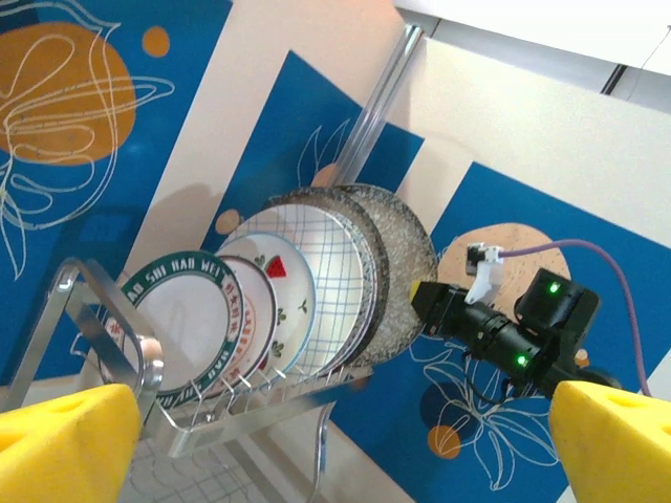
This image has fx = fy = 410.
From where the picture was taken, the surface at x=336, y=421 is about 88 centimetres away.
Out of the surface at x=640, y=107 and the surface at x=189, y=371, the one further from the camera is the surface at x=640, y=107.
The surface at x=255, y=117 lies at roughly 67 centimetres from the camera.
